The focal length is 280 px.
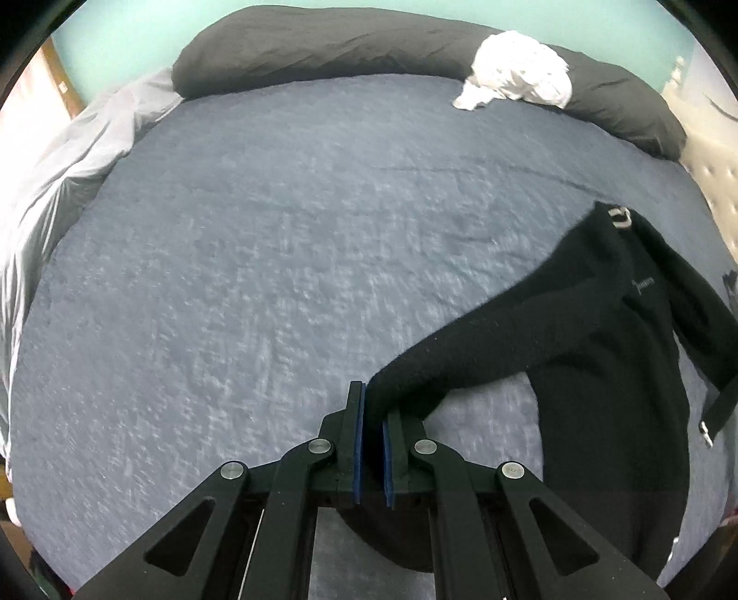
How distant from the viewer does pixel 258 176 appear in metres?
0.345

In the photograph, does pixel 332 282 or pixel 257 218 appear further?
pixel 257 218

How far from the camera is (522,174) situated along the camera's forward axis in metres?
0.360

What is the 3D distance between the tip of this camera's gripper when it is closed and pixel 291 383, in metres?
0.111

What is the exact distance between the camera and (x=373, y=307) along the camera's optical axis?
9.92 inches

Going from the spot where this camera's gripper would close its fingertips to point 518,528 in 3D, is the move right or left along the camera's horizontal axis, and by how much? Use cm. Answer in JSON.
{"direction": "right", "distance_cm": 3.2}

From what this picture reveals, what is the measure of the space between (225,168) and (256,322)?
28.6cm

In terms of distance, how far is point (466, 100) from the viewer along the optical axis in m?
0.457

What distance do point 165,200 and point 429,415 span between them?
45.7cm

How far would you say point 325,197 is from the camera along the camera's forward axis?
1.049 feet

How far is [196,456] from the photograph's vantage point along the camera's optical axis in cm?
18.6

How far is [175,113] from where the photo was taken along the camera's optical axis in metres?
0.505

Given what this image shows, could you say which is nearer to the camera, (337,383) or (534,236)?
(337,383)

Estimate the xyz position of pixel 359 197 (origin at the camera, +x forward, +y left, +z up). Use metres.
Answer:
(0.319, 0.012, 0.139)

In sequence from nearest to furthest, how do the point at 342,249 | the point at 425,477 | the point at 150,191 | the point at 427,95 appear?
the point at 425,477 → the point at 342,249 → the point at 150,191 → the point at 427,95

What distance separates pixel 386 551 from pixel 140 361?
28.4 cm

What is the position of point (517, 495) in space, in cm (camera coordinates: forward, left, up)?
(5.1, -3.6, -4.4)

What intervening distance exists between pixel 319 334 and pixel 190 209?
0.891 ft

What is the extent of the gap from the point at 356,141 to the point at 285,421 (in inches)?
15.56

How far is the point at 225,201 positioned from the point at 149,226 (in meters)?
0.127

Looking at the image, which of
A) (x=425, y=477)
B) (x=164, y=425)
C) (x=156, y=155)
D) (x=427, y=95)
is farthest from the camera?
(x=427, y=95)

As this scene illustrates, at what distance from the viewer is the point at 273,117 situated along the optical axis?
1.432ft

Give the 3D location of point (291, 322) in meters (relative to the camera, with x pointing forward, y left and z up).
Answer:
(0.244, 0.069, -0.007)

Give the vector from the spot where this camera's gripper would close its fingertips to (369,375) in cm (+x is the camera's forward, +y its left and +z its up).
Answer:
(9.3, -0.1, -1.5)

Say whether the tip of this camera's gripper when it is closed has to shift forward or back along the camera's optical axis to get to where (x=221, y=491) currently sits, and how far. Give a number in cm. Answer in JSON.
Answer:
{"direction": "back", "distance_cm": 7.8}

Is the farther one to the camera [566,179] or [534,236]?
[566,179]

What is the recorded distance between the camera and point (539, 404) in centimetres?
21.3
